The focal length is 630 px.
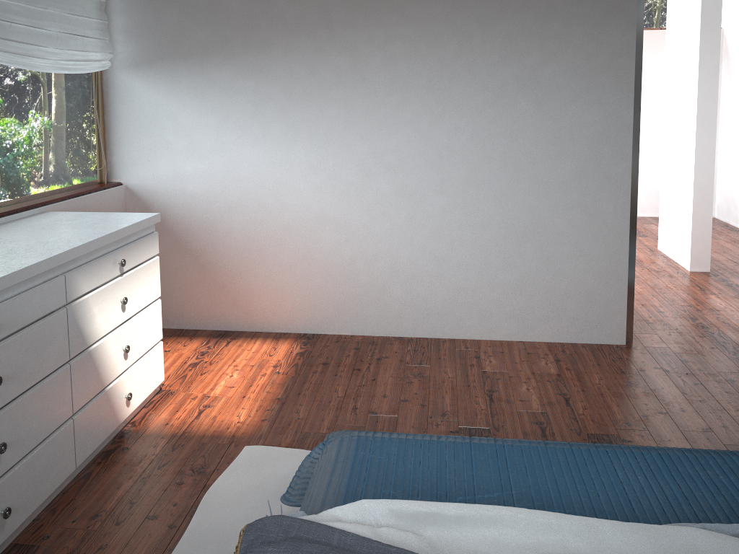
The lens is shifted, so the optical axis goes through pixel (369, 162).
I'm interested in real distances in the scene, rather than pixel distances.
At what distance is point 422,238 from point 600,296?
1.06m

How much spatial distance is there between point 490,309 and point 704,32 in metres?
2.96

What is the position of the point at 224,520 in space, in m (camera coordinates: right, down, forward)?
(-0.48, 1.19, 2.09)

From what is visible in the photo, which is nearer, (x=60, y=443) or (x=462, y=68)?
(x=60, y=443)

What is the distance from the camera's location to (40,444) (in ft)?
7.02

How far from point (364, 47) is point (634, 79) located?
152cm

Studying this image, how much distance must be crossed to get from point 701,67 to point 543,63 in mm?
2193

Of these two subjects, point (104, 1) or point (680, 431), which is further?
point (104, 1)

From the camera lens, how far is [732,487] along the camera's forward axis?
5.91ft

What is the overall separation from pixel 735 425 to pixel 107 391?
2656mm

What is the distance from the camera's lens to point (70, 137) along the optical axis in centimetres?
351

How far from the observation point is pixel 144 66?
3784 millimetres

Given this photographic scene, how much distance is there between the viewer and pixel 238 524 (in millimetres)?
2067

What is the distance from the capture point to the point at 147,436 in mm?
2669

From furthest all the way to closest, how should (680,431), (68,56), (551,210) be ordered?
(551,210), (68,56), (680,431)

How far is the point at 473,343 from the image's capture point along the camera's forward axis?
3654mm

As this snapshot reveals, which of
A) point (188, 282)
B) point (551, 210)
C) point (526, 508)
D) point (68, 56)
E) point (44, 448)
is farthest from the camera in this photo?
point (188, 282)

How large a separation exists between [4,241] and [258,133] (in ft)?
5.19

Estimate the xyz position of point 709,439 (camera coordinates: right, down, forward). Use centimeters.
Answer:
(141, 115, 261)

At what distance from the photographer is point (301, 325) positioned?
3.83m

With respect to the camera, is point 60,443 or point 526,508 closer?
point 526,508

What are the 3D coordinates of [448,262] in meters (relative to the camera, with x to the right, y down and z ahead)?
(0.46, 0.59, 3.69)

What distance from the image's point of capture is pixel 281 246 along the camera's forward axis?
3.80 m
